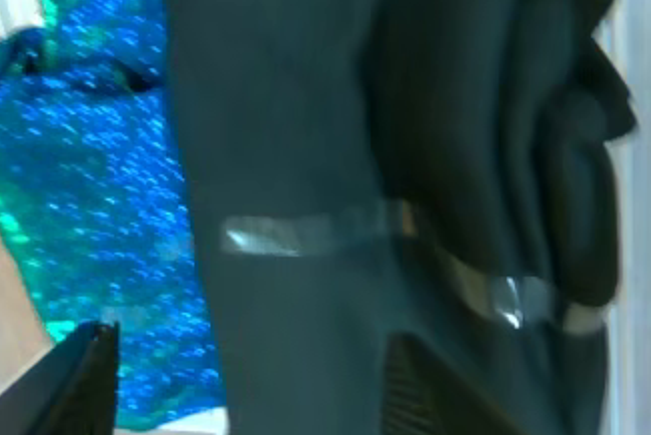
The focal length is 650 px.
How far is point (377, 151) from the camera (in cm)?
19.3
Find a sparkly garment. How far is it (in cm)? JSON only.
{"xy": [57, 141], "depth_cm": 23.6}
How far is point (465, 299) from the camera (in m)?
0.19
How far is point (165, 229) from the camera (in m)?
0.24
